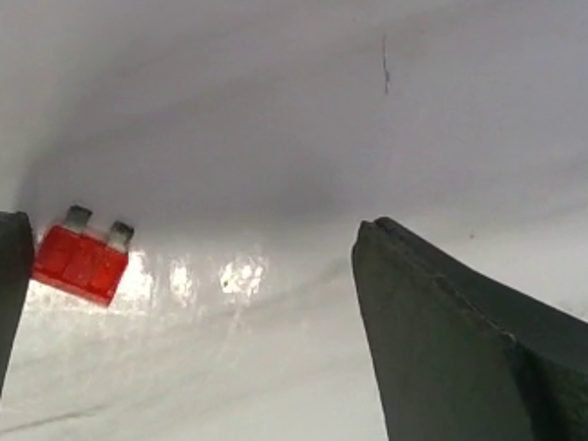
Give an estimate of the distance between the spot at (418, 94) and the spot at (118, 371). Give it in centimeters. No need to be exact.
The estimated distance from the spot at (118, 371) to the spot at (418, 94) is 9 centimeters.
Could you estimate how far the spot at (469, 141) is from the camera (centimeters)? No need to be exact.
The spot at (469, 141) appears at a camera distance of 16 centimeters.
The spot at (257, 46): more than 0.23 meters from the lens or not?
No.
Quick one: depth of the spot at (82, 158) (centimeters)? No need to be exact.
From the viewpoint of this photo, the spot at (82, 158) is 14 centimeters away.
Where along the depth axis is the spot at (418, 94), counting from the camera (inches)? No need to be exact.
Measured from the camera, the spot at (418, 94) is 6 inches away.
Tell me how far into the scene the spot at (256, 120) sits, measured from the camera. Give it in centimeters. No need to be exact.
The depth of the spot at (256, 120) is 15 centimeters.
